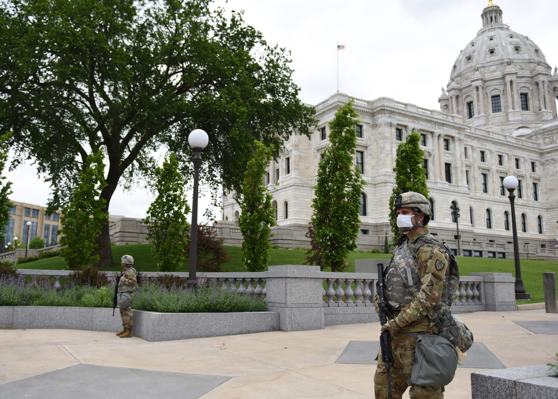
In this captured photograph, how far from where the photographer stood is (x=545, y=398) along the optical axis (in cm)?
304

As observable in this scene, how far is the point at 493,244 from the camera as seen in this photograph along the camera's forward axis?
51.0 metres

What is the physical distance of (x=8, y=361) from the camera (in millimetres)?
7037

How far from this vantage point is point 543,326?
1103 centimetres

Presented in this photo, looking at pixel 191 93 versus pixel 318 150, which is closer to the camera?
pixel 191 93

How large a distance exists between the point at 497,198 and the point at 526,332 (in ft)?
231

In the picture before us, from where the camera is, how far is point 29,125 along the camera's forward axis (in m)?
23.7

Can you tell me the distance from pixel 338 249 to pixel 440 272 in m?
16.1

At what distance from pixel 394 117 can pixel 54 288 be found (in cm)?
5319

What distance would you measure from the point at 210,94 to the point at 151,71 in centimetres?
313

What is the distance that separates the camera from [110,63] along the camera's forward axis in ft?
71.1

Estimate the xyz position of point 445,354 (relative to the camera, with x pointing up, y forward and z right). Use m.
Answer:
(-1.17, 3.48, 1.26)

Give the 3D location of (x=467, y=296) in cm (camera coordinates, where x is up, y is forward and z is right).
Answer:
(-318, 1516, 618)

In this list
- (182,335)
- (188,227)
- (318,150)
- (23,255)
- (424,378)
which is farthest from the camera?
(318,150)

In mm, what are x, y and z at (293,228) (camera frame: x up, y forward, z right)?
(-2971, 46576, 1485)

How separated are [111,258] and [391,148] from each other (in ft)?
139

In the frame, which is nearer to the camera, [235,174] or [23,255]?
[235,174]

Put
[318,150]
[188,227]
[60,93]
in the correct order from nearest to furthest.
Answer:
[188,227] < [60,93] < [318,150]

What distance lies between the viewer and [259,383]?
590 centimetres

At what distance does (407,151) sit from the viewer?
27198mm

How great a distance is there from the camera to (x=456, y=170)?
2576 inches

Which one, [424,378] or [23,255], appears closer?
[424,378]

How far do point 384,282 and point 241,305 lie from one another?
698 centimetres
